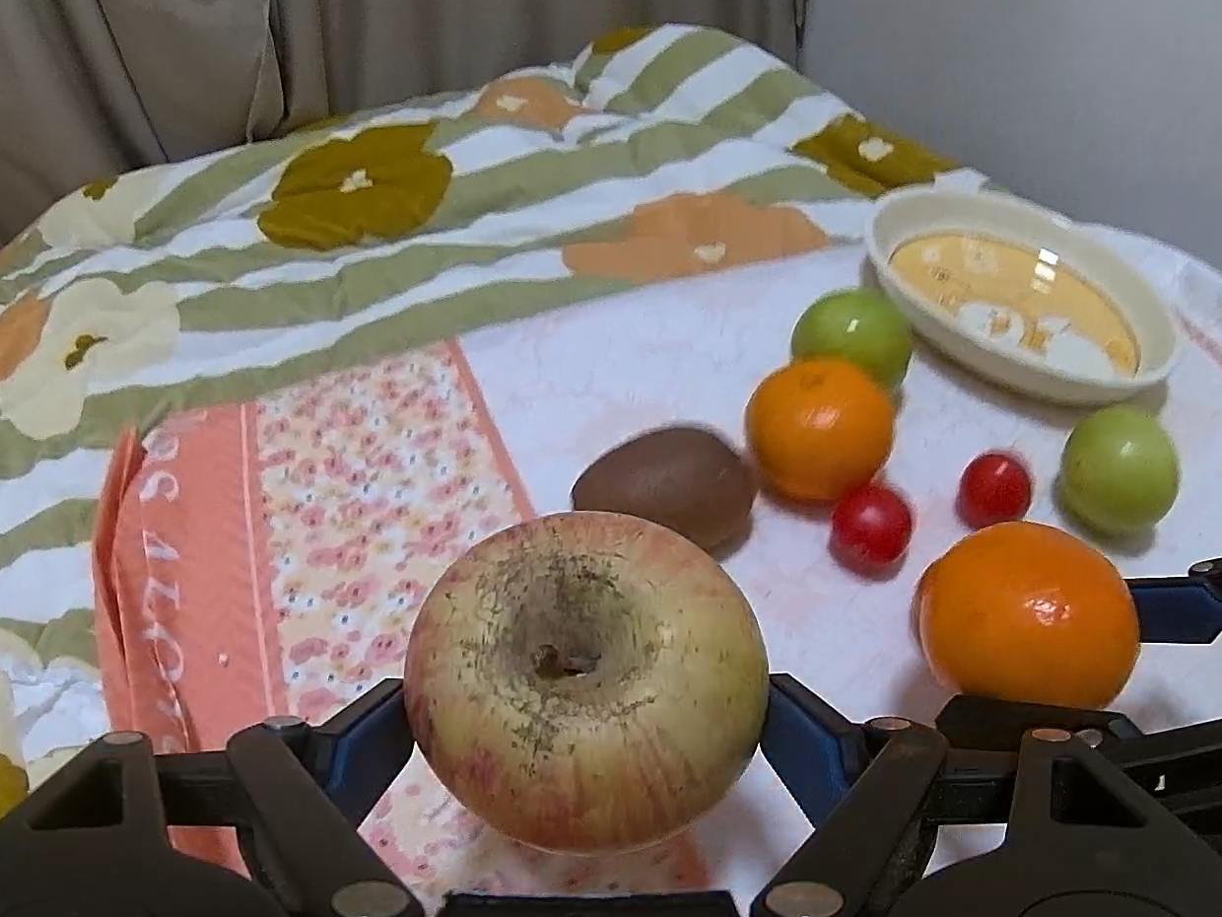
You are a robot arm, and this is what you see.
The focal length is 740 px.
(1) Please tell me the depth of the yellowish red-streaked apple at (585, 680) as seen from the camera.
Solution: 0.123 m
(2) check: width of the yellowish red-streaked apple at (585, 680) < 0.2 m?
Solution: yes
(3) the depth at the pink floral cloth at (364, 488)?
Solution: 0.299 m
